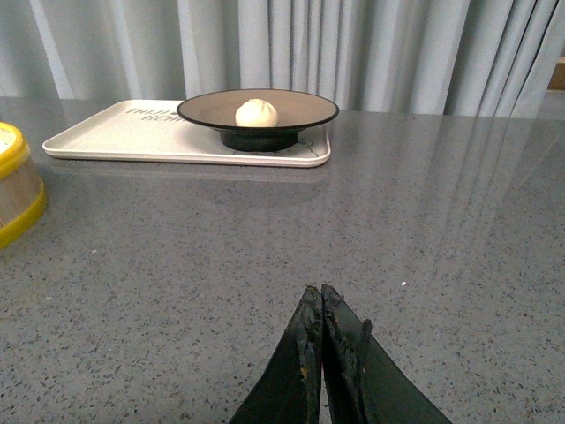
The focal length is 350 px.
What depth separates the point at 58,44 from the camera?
2.186 ft

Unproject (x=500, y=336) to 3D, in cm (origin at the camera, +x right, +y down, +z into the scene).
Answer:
(13.6, 7.5, 21.8)

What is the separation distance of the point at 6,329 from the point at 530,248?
0.395 meters

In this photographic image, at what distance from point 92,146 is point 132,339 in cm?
36.3

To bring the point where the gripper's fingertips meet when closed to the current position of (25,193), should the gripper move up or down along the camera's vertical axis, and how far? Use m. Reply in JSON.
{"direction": "up", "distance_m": 0.043}

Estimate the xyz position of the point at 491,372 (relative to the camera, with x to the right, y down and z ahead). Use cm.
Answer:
(11.7, 8.8, 19.5)

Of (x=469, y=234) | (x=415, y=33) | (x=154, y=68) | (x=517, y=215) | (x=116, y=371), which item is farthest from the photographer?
(x=154, y=68)

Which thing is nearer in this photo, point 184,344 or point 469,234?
point 184,344

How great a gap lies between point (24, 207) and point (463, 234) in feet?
1.287

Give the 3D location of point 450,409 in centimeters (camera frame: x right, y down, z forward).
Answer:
(8.5, 9.8, 17.7)

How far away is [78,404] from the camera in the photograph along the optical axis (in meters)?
0.177

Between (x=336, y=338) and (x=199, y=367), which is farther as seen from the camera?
(x=199, y=367)

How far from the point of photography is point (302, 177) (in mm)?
411

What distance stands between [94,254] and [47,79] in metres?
0.645

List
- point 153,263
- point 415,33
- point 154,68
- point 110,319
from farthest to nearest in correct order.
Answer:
1. point 154,68
2. point 415,33
3. point 153,263
4. point 110,319

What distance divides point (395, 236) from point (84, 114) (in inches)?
23.67

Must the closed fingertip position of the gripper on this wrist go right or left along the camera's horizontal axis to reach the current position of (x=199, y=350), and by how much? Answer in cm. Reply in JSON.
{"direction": "left", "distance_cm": 5.7}

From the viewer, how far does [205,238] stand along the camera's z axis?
30.3cm

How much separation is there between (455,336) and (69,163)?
46.0cm

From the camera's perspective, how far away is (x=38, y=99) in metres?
0.732

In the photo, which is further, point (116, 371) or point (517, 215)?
point (517, 215)

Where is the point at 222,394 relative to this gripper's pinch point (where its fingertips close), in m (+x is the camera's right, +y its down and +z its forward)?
(-0.039, 0.071, 0.082)

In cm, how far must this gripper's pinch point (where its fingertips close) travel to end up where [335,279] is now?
16.5

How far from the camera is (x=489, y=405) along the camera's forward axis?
179 millimetres

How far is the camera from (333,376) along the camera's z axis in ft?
0.239

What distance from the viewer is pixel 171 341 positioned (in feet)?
0.690

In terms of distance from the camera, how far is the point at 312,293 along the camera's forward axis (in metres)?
0.095
